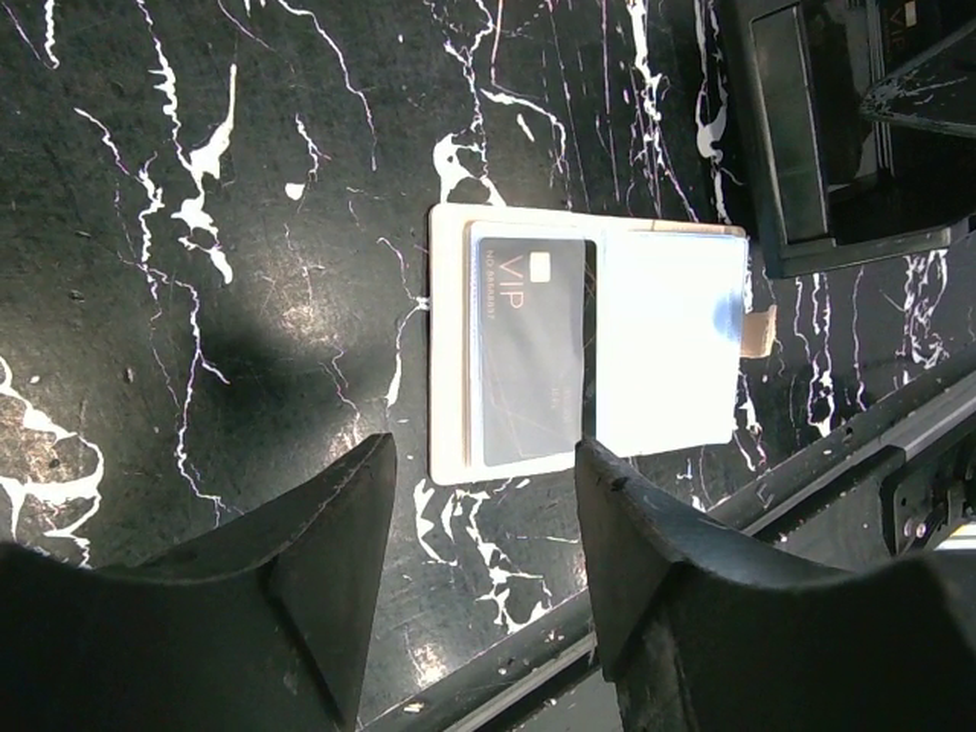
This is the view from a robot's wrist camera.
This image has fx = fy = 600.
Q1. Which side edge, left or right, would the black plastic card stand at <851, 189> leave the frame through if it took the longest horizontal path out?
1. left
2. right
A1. 1. left

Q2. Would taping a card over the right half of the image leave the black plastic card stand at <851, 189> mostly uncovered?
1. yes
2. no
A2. 2. no

